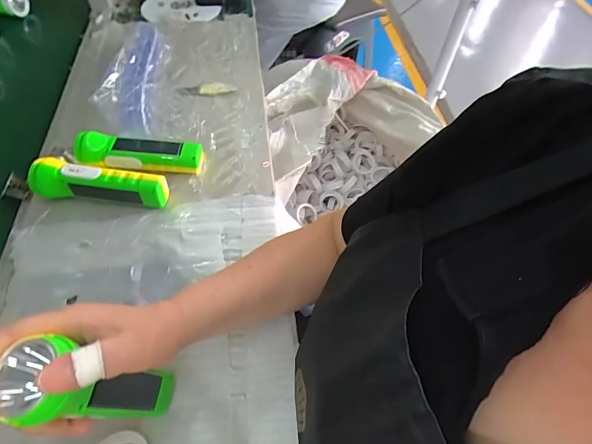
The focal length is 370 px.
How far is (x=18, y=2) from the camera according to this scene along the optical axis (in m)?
0.575

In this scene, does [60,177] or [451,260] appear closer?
[451,260]

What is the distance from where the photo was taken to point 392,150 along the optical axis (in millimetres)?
826

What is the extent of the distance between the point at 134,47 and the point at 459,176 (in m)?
0.490

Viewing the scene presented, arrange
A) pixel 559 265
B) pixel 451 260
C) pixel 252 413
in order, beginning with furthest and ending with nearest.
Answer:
pixel 252 413 → pixel 451 260 → pixel 559 265

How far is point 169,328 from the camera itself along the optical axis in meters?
0.287

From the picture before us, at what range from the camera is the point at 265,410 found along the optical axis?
0.357 metres

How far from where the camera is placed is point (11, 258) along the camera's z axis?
16.46 inches

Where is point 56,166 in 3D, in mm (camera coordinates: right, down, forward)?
(-282, -65, 435)

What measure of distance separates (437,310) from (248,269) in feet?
0.629

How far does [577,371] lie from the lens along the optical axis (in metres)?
0.156

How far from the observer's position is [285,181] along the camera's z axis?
653 millimetres

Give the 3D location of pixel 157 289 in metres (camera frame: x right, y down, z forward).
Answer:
(-0.161, 0.078, 0.431)

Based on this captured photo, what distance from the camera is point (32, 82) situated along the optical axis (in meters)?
0.647

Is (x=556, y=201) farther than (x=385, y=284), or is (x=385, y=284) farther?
(x=385, y=284)

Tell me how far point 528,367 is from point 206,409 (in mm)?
289

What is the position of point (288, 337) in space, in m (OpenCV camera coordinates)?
(-0.008, 0.127, 0.404)

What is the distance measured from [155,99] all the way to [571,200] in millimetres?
474

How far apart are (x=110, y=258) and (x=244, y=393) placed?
0.219 metres

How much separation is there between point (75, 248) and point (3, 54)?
1.322 feet

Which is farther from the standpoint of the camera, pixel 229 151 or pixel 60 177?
pixel 229 151

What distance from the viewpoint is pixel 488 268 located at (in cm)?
18.4

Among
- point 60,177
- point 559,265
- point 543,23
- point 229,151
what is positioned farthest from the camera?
point 543,23
